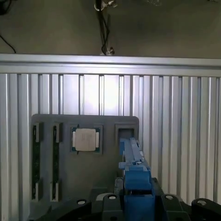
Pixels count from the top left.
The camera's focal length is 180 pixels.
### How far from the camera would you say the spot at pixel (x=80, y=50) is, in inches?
about 46.8 in

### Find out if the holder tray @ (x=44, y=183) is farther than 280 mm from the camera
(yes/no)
yes

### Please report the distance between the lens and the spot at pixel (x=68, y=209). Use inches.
about 3.4 in

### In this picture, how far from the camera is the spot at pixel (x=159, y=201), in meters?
about 0.100 m

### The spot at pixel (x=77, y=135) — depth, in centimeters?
about 33.5 cm

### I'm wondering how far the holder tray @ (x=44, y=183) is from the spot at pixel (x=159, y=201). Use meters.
about 0.306 m

